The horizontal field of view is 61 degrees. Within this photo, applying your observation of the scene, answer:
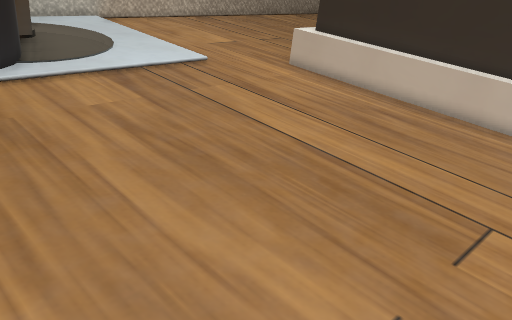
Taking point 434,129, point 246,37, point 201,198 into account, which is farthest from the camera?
point 246,37

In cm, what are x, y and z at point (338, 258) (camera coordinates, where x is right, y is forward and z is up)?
(10.4, 55.0, -12.4)

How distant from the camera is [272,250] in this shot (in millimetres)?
551

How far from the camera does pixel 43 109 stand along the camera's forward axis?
893 mm

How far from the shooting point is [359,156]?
33.36 inches

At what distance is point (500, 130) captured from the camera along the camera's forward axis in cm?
106.9

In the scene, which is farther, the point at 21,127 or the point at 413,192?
the point at 21,127

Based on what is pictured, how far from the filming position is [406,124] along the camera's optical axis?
3.449 feet

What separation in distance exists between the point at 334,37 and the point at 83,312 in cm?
115.3

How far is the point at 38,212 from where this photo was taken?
22.48 inches

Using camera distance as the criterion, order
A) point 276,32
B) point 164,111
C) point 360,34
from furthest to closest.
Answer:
point 276,32 → point 360,34 → point 164,111

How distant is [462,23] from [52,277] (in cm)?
110.2

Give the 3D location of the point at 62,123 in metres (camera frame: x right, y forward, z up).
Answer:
(-0.373, 0.839, 0.070)

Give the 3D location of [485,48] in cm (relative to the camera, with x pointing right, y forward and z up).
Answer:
(57.7, 109.5, 28.0)

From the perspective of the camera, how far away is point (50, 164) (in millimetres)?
690

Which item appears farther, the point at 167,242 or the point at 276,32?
the point at 276,32

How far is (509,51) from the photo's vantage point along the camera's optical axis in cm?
105.9

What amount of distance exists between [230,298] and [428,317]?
0.216 meters

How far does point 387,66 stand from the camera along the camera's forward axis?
1.242 metres

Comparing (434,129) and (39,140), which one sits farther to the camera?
(434,129)

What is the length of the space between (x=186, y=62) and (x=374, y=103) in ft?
1.938

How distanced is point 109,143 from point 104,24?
1.108 meters

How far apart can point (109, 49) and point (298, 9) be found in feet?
5.576
